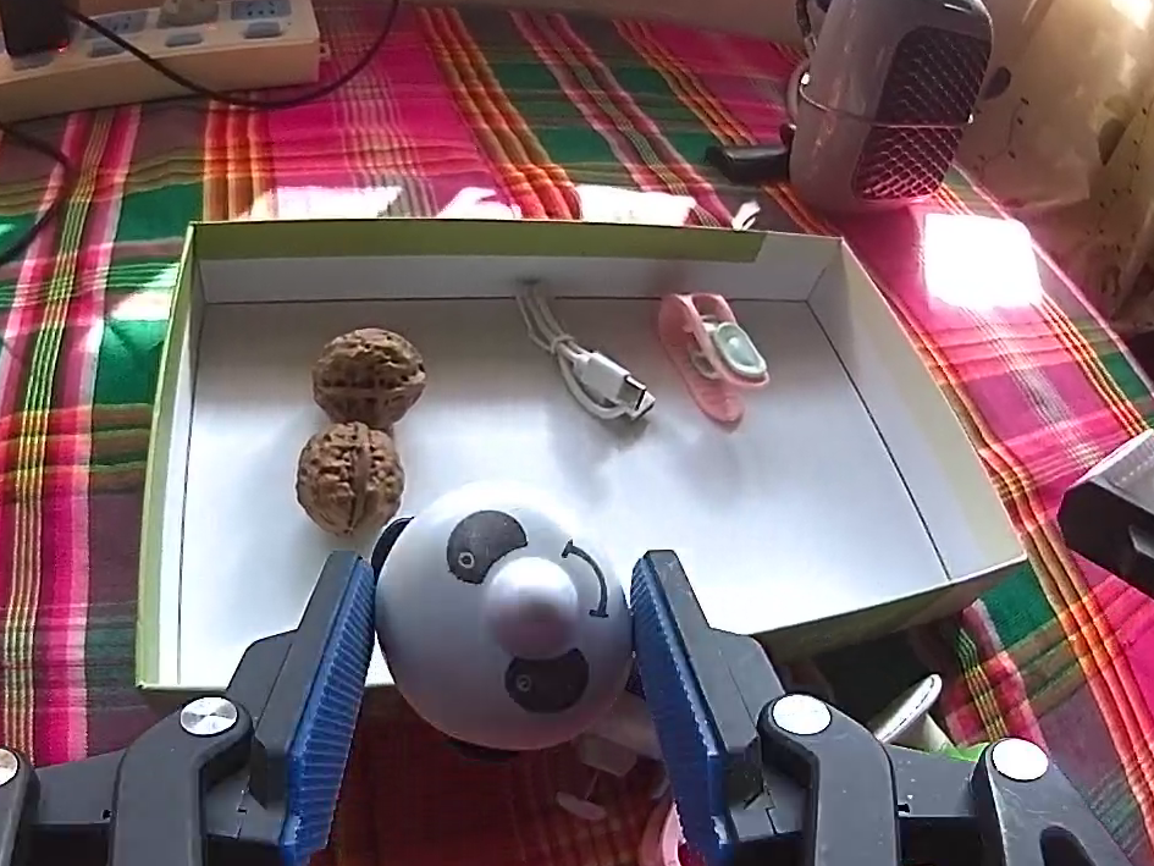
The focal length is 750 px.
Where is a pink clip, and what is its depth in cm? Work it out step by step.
Pixel: (706, 346)
Edges: (679, 372), (744, 331)
Apparent size = sqrt((744 - 679)**2 + (372 - 331)**2) = 77 px
Real size ~ 2.6 cm
Distance = focal length * real size / apparent size = 750 * 2.6 / 77 = 25.3 cm
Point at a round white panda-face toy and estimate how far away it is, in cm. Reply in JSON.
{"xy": [502, 621], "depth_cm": 10.6}
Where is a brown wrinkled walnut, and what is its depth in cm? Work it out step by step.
Pixel: (347, 467)
Edges: (297, 494), (399, 460)
Apparent size = sqrt((399 - 297)**2 + (494 - 460)**2) = 108 px
Real size ~ 2.7 cm
Distance = focal length * real size / apparent size = 750 * 2.7 / 108 = 18.8 cm
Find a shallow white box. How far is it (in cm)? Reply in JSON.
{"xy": [841, 517], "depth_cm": 22.8}
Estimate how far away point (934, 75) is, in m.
0.295
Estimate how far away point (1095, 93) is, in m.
0.525
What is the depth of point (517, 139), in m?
0.354
